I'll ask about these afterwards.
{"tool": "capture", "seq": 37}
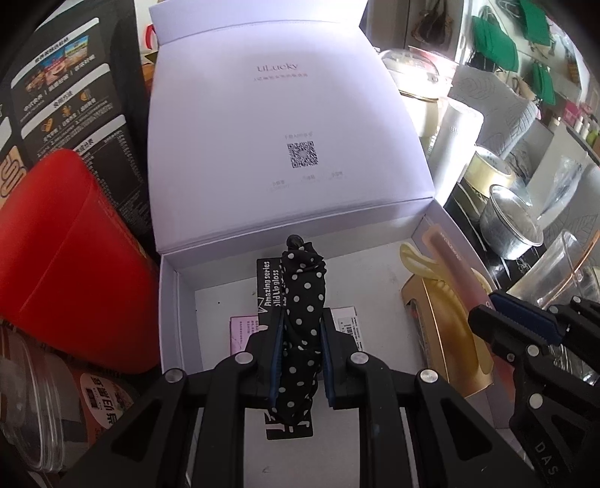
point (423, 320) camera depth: 14.2 centimeters.
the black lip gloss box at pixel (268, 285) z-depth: 14.6 centimeters.
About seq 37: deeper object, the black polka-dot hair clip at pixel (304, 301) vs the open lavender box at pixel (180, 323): The open lavender box.
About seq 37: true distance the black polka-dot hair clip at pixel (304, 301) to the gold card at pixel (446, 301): 10.3 centimeters.
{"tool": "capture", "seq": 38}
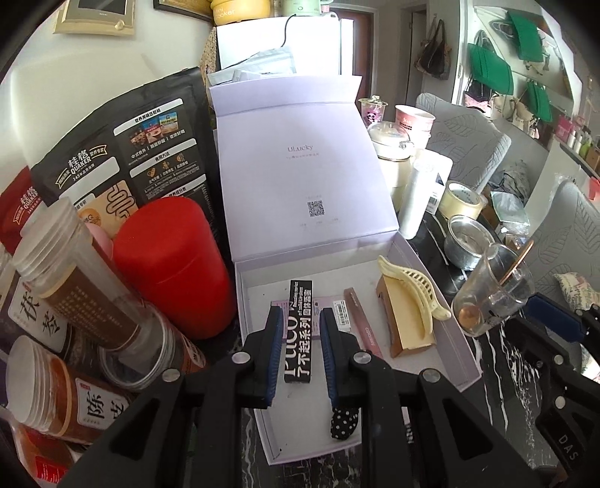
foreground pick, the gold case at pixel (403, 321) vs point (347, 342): Point (347, 342).
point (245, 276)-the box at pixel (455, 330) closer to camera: The box at pixel (455, 330).
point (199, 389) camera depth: 6.5 centimeters.
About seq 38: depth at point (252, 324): 27.0 centimeters.
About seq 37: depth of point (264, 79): 14.4 centimeters.
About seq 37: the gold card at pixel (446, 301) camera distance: 13.4 centimeters.
